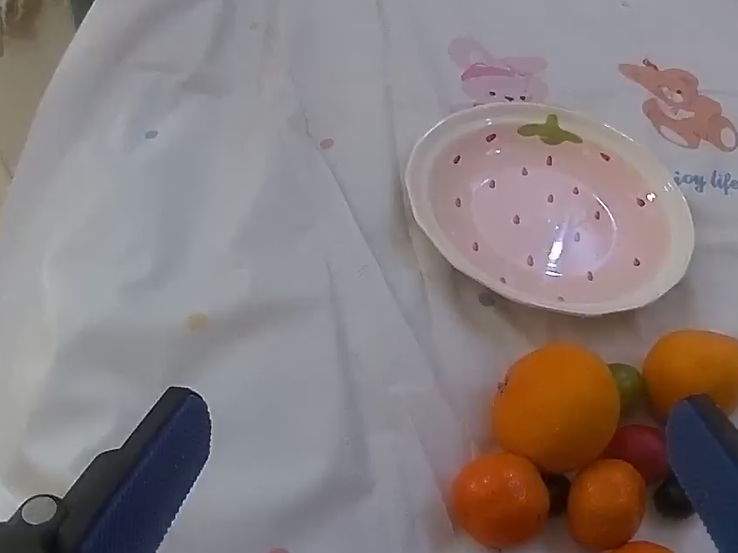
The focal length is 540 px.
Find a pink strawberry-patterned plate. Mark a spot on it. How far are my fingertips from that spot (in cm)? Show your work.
Where the fingertips would meet: pixel (436, 381), depth ≈ 13.1 cm
Pink strawberry-patterned plate: pixel (547, 206), depth ≈ 38.3 cm
Ahead = object depth - fingertip depth = 38.3 - 13.1 = 25.2 cm
Right of the fingertips ≈ 8.0 cm
Down from the fingertips ≈ -6.0 cm
Straight-line distance = √(ahead² + right² + down²) = √(25.2² + 8.0² + (-6.0)²) = 27.1 cm
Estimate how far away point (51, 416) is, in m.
0.210
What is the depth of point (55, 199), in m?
0.298
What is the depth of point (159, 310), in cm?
25.6
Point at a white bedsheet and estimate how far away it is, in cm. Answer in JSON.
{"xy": [207, 221], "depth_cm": 30.4}
